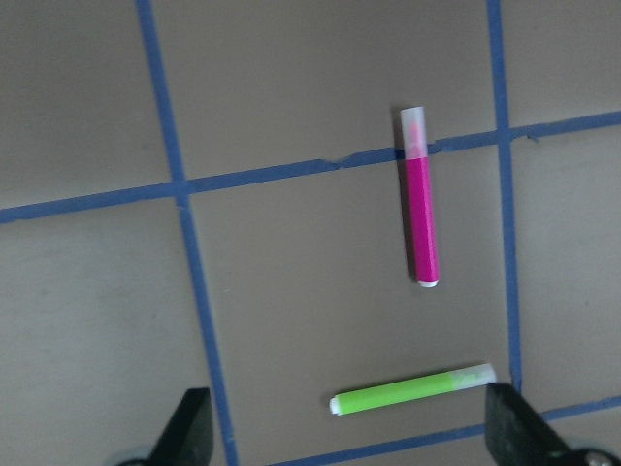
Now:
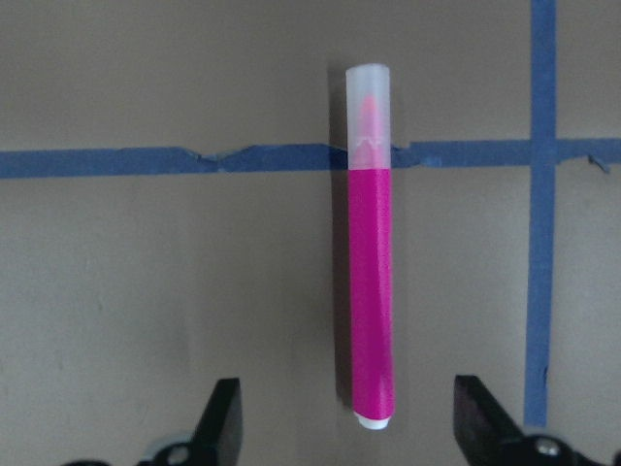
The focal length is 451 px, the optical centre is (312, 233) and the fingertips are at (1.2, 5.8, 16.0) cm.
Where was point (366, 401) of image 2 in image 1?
[424, 273]
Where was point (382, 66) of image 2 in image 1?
[420, 107]
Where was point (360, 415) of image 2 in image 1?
[421, 280]
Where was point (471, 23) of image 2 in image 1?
[461, 75]
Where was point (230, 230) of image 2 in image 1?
[348, 199]
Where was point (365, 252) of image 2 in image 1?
[418, 200]
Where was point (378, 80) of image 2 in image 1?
[418, 114]
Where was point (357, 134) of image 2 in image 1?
[409, 142]
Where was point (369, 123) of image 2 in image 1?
[415, 136]
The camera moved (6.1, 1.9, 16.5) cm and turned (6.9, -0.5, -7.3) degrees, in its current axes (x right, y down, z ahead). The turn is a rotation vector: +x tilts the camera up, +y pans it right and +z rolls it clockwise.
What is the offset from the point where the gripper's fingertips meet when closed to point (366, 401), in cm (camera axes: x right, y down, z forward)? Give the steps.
In image 1: (424, 273)
Lens distortion: small
With the camera's turn undone = (424, 273) rotated by (-6.9, 0.5, 7.3) degrees = (421, 343)
Shift in y = 343 - 401 = -58 px
Pixels from centre = 343 - 233 = 110 px
Depth = (focal length * move down - pixels from centre * move ahead) / shift = (451 * 1.9 - 110 * 16.5) / (-58) = (856.9 - 1815) / (-58) = -958.1 / (-58) = 16.5 cm
Right of the camera = (x - centre x) * depth / focal length = (366 - 312) * 16.5 / 451 = 2.0 cm
Down from the camera = (y - centre y) * depth / focal length = (401 - 233) * 16.5 / 451 = 6.1 cm
From the fingertips = (right, down, depth) - fingertips = (2.0, 6.1, 16.5) - (1.2, 5.8, 16.0) = (0.8, 0.3, 0.5) cm
If I closed now, would that point be between the fingertips? maybe
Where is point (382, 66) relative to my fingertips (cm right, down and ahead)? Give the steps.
In image 1: (420, 107)
Lens distortion: small
With the camera's turn undone = (420, 107) rotated by (-6.9, 0.5, 7.3) degrees = (433, 178)
Shift in y = 178 - 66 = 112 px
Pixels from centre = 178 - 233 = -55 px
Depth = (focal length * move down - pixels from centre * move ahead) / shift = (451 * 1.9 - (-55) * 16.5) / 112 = (856.9 - (-907.5)) / 112 = 1764.4 / 112 = 15.8 cm
Right of the camera = (x - centre x) * depth / focal length = (382 - 312) * 15.8 / 451 = 2.5 cm
Down from the camera = (y - centre y) * depth / focal length = (66 - 233) * 15.8 / 451 = -5.9 cm
From the fingertips = (right, down, depth) - fingertips = (2.5, -5.9, 15.8) - (1.2, 5.8, 16.0) = (1.3, -11.7, -0.2) cm
If I closed now, would that point be between the fingertips? no
